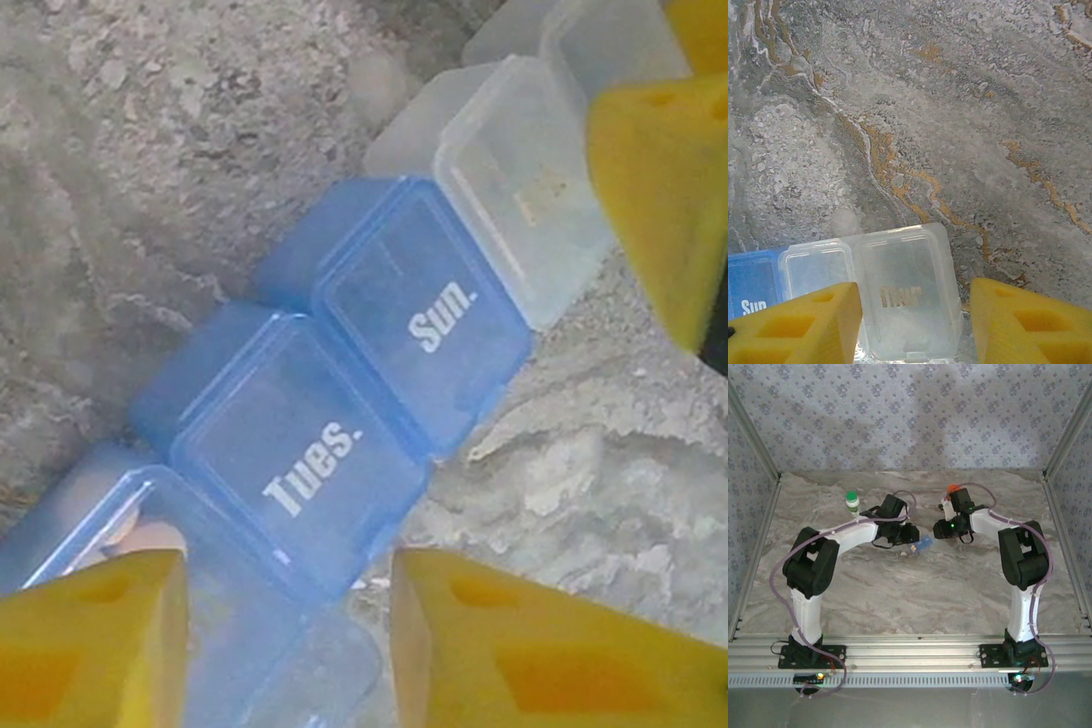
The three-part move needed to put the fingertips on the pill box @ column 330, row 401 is 0.6 centimeters to the right, 0.1 centimeters up and 3.6 centimeters forward.
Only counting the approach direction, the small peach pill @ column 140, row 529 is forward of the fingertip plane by 1.6 centimeters.
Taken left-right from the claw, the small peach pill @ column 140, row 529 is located 1.9 centimeters to the left.
